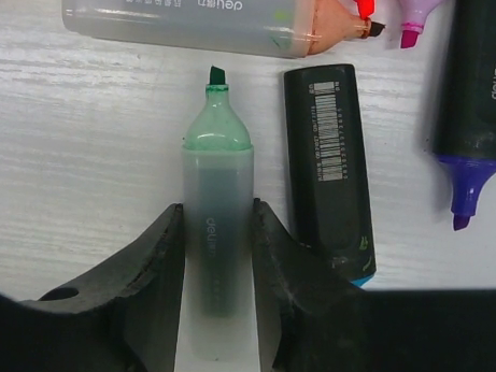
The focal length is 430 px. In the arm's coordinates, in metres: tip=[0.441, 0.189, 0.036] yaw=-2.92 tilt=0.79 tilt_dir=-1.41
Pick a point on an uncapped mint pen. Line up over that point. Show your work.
Uncapped mint pen: at (217, 155)
Going straight down, the gripper lands at: (219, 212)
Error right in the image ~ 0.000 m
Error up in the image ~ 0.022 m
Image right, in the arm's axes = (cos(yaw), sin(yaw)) = (cos(-2.92), sin(-2.92)) = (-0.976, -0.220)
Image up, in the arm's axes = (-sin(yaw), cos(yaw)) = (0.220, -0.976)
Move = error right * image right + error up * image up = 0.000 * (-0.976, -0.220) + 0.022 * (0.220, -0.976) = (0.005, -0.021) m
New position = tip + move = (0.441, 0.189) + (0.005, -0.021) = (0.446, 0.168) m
Distance to move = sqrt(0.005**2 + (-0.021)**2) = 0.022 m
Already lined up (within 0.02 m)? 0.022 >= 0.02, so no
